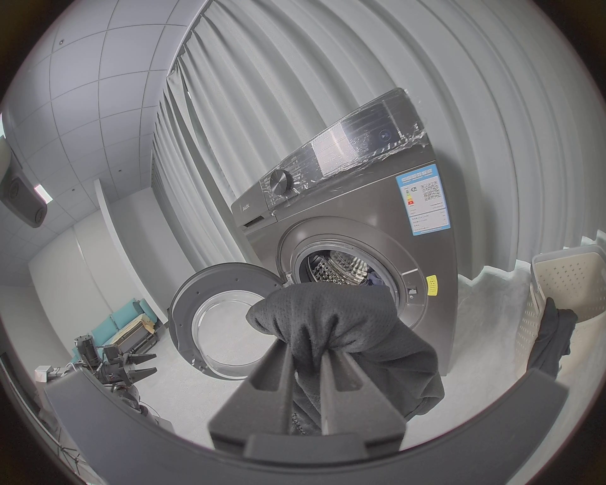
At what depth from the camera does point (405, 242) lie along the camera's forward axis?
280mm

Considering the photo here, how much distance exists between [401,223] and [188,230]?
2583 mm

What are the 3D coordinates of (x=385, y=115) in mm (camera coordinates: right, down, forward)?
(125, -193, 197)

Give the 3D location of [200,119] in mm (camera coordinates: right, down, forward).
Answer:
(-919, -1091, 1112)

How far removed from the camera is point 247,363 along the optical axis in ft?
1.637

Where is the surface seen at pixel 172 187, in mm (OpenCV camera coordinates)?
(-1745, -722, 1777)

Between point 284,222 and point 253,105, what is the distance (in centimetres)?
96.5

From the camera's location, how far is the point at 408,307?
34.2 cm

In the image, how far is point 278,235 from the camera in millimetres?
476

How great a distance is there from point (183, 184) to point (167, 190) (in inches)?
31.63

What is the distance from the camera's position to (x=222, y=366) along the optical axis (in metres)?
0.451

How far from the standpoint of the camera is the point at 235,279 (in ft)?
1.580

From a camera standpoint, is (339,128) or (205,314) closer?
(339,128)

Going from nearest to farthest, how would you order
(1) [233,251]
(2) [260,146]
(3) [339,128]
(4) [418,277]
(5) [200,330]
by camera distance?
(3) [339,128] → (4) [418,277] → (5) [200,330] → (2) [260,146] → (1) [233,251]

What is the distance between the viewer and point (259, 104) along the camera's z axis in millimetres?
820

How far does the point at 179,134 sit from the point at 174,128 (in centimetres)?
16.1

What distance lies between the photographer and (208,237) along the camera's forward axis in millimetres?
1760

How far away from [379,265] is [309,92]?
938 millimetres

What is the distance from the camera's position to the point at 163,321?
2.079m

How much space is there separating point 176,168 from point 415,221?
2217mm

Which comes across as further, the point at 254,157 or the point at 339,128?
the point at 254,157

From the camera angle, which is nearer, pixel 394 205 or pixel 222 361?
pixel 394 205

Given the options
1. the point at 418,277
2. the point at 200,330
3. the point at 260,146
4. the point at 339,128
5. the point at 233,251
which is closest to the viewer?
the point at 339,128
